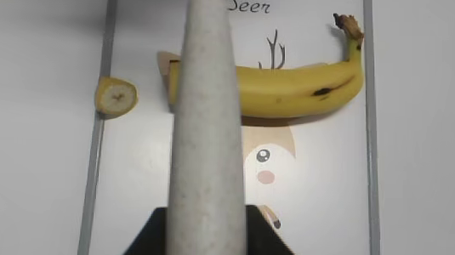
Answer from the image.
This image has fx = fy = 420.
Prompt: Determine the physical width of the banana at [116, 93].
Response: 3.1 cm

